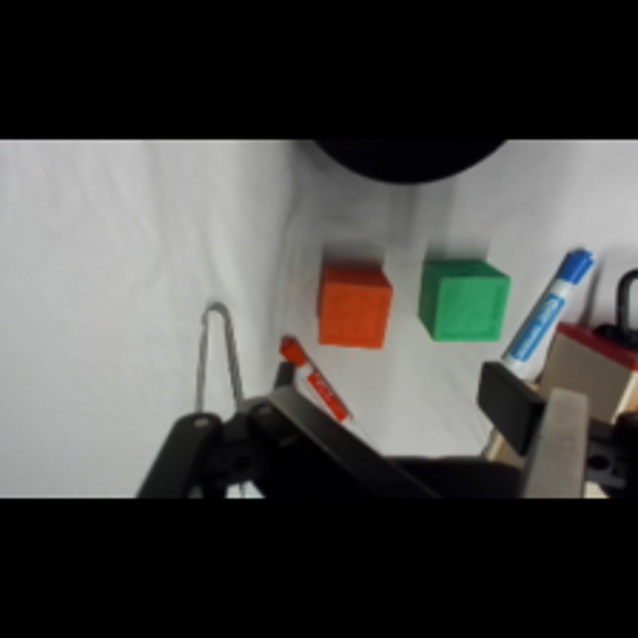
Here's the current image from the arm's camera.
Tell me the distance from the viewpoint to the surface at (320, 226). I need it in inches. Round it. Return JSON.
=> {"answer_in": 12}
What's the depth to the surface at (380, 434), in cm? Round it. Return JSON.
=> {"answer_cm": 40}
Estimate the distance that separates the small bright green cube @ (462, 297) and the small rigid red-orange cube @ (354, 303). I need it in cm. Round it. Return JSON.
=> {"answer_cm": 9}
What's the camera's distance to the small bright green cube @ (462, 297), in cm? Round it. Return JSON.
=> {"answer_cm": 28}
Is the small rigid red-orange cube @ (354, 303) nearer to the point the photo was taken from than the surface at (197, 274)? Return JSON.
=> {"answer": true}
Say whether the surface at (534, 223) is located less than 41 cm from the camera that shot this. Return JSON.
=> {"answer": true}
